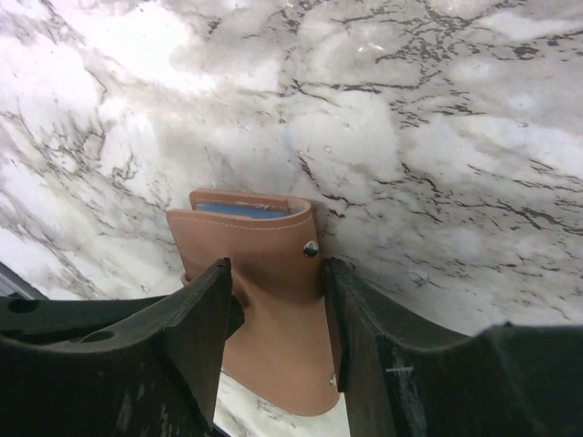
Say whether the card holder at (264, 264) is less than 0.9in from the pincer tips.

yes

